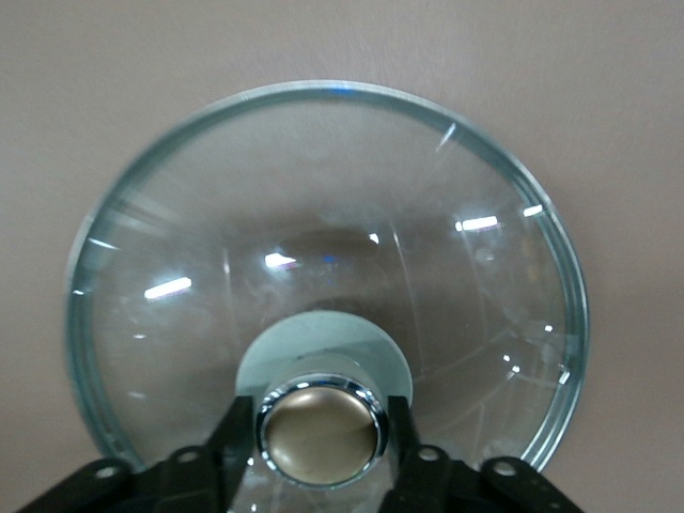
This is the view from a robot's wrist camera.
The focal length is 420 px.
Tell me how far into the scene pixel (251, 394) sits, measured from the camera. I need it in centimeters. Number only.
16.2
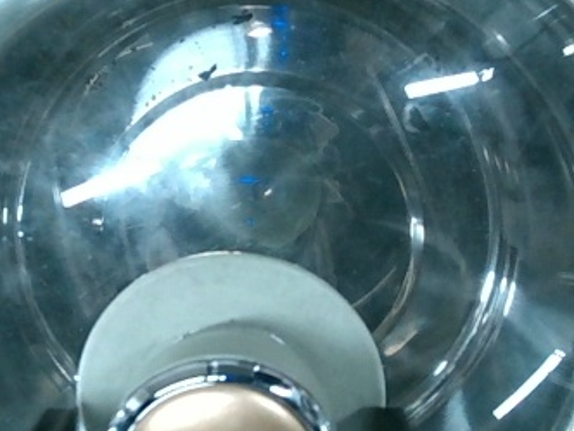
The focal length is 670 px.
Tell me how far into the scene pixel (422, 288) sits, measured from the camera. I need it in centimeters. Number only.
20.4
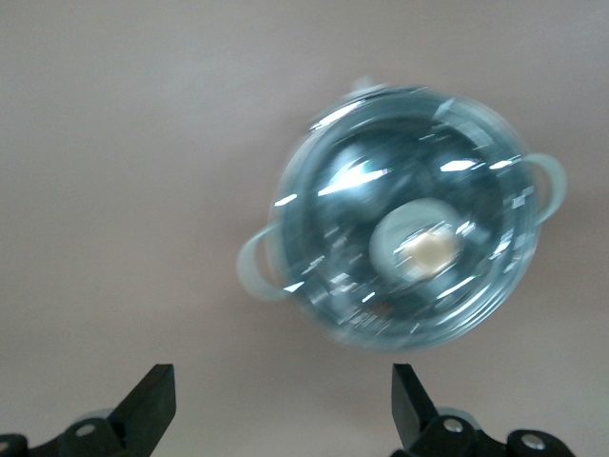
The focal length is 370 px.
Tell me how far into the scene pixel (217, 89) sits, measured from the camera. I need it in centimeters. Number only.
42.6
